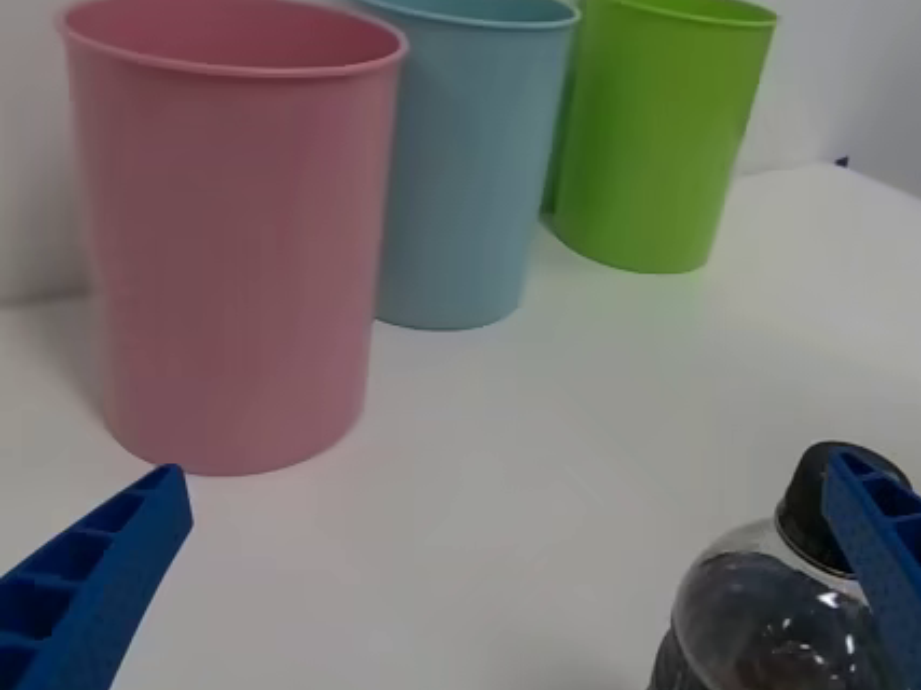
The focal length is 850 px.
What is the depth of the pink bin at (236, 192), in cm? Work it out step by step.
True span: about 14.2 cm
Edge pixels: (87, 232), (380, 232)
Span in pixels = 380 - 87 = 293 px
Distance = focal length * true span / span in pixels = 850 * 14.2 / 293 = 41.2 cm
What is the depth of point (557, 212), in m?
0.783
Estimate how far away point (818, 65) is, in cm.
99.7
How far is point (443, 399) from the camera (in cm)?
53.8
